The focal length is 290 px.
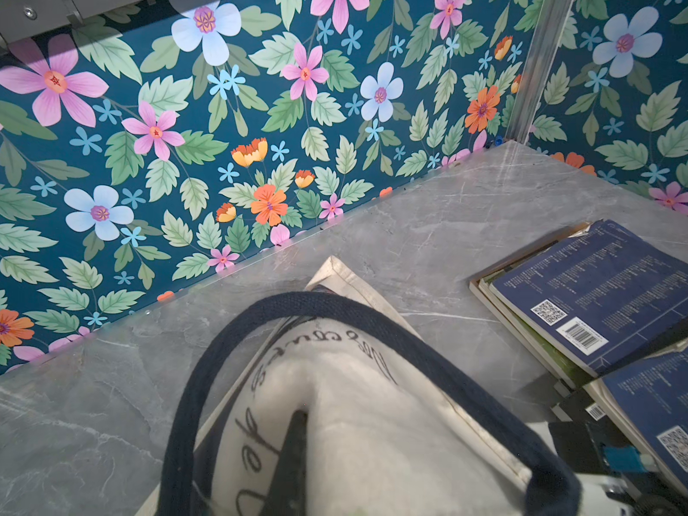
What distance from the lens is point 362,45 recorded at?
0.458 meters

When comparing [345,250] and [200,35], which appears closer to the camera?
[200,35]

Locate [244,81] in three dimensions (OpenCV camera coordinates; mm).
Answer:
(-147, -241, 410)

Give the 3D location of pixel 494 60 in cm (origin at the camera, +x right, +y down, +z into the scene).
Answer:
(28.5, -35.5, 59.2)

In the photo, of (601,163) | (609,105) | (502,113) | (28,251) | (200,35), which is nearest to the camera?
(200,35)

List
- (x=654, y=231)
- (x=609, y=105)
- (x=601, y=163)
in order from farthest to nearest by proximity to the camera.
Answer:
(x=601, y=163)
(x=609, y=105)
(x=654, y=231)

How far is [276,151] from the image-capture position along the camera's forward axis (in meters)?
0.486

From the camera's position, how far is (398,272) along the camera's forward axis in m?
0.496

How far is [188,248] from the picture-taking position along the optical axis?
1.664 ft

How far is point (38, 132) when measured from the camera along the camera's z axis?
0.329m

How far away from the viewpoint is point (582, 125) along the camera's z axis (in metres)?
0.625

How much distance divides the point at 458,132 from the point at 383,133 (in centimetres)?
19.2

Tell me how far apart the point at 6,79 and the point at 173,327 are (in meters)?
0.369

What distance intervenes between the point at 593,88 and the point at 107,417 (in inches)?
38.17

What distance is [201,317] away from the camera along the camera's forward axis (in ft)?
1.582

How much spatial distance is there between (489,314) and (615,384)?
14.4 cm

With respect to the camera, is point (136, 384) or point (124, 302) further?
point (124, 302)

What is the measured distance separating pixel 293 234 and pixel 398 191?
9.78 inches

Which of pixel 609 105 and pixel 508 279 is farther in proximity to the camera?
pixel 609 105

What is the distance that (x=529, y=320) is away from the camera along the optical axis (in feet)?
1.206

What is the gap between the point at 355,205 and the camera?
24.89 inches

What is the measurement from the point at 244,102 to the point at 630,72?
639 mm

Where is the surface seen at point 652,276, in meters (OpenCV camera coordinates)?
(0.361, 0.020, 0.382)
